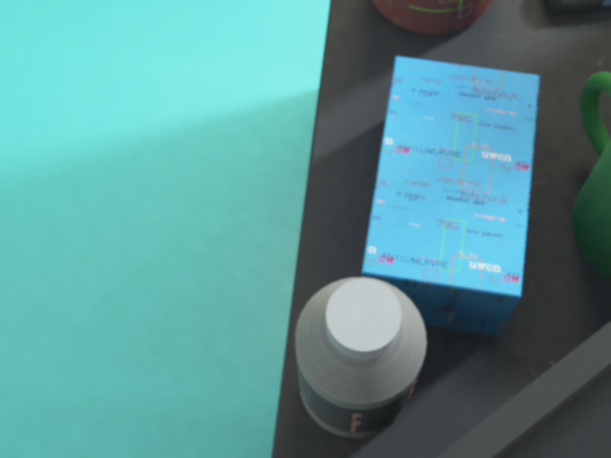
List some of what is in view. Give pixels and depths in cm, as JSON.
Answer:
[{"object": "bottle", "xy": [358, 355], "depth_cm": 37.3}]

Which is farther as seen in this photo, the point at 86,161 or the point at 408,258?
the point at 86,161

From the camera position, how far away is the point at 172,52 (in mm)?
1383

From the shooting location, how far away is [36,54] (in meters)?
1.387

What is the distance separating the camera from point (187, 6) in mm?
1415

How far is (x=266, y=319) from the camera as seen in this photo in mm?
1223

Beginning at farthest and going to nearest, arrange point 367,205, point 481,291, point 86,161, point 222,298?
point 86,161 > point 222,298 > point 367,205 > point 481,291

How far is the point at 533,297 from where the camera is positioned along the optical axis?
19.50 inches

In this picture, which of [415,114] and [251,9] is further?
[251,9]

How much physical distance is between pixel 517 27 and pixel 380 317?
10.38 inches

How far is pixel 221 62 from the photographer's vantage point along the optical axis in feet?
4.513

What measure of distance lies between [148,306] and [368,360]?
0.885m

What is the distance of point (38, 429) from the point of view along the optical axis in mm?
1173

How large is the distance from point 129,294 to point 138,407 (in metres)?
0.153

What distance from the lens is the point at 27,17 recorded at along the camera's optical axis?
141.2cm

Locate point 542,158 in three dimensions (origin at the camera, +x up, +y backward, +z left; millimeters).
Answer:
(40, -527, -134)

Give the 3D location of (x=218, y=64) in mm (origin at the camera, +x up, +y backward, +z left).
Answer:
(242, -1374, 128)

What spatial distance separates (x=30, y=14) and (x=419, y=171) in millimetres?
1111
